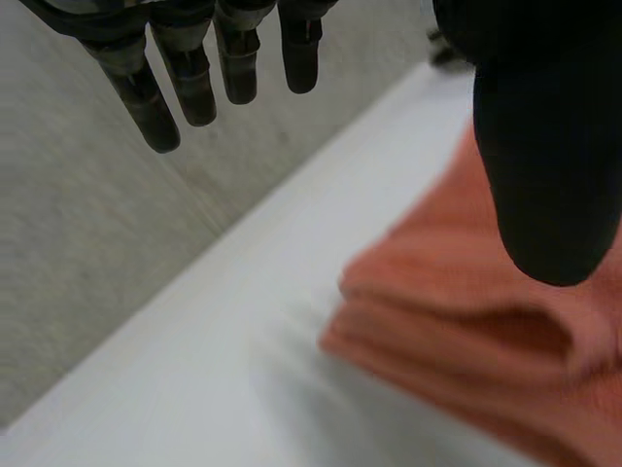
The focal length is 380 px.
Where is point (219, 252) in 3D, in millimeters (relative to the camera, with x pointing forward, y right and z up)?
(633, -154, -26)

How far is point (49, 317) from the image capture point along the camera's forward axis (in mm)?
579

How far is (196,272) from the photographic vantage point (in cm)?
61.2

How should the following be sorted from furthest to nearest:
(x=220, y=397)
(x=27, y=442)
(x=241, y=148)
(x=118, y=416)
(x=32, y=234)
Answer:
(x=241, y=148)
(x=32, y=234)
(x=27, y=442)
(x=118, y=416)
(x=220, y=397)

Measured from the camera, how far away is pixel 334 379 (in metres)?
0.253

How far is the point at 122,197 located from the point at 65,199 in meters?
0.079

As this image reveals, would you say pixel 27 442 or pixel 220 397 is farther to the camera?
pixel 27 442

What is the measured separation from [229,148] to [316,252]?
36.4 cm

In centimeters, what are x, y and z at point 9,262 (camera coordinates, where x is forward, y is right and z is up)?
(54.8, -43.9, -3.7)

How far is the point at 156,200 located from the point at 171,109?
0.507 feet

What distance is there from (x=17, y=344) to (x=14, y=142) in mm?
297

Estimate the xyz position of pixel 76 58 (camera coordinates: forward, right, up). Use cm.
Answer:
(56.4, -35.2, 26.6)

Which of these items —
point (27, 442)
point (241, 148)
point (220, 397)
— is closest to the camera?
point (220, 397)

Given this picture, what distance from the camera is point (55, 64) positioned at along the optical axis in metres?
0.552

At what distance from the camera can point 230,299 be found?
0.446m

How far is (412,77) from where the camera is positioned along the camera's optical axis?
82.3cm

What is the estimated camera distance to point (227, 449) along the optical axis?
258 mm

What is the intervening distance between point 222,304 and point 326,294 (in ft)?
0.549

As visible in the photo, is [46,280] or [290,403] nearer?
[290,403]

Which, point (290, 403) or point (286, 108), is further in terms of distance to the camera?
point (286, 108)

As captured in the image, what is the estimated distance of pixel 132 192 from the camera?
62.0 cm

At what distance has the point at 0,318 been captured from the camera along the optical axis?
55.0 centimetres

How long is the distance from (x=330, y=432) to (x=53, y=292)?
21.35 inches
